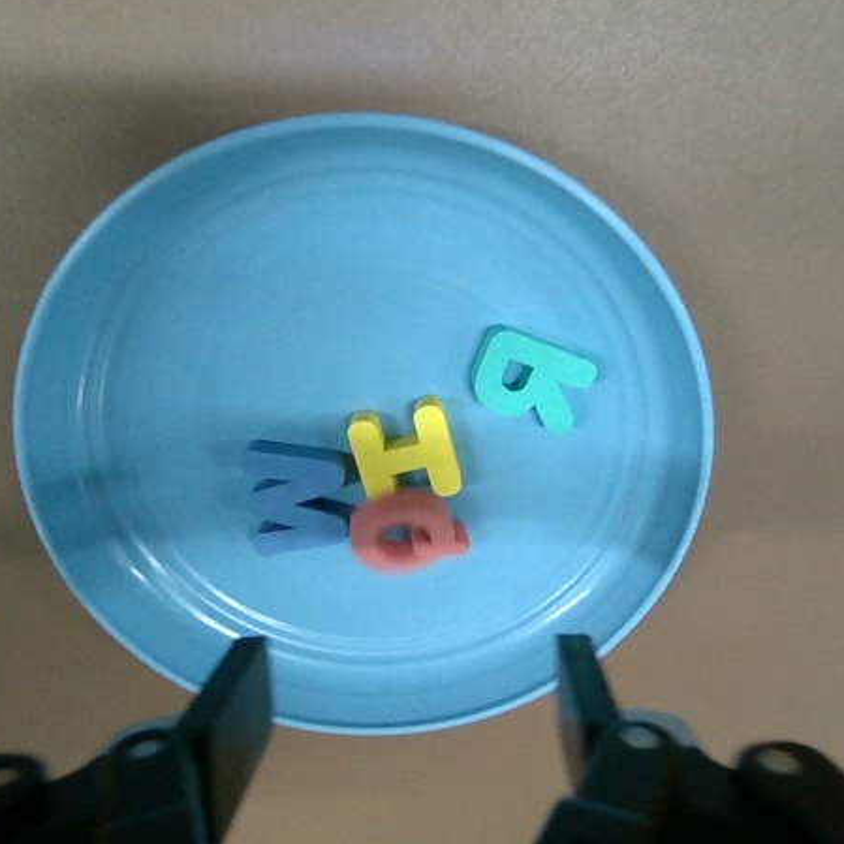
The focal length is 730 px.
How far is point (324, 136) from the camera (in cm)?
17.7
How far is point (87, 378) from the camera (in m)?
0.20
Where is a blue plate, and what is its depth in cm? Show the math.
Location: (138, 282)
Endpoints: (14, 424), (713, 424)
Size in the image = 713 − 14 = 699 px
True size ≈ 19.4 cm
Distance = focal length × true size / size in the image = 730 × 19.4 / 699 = 20.3 cm
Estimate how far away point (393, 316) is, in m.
0.21
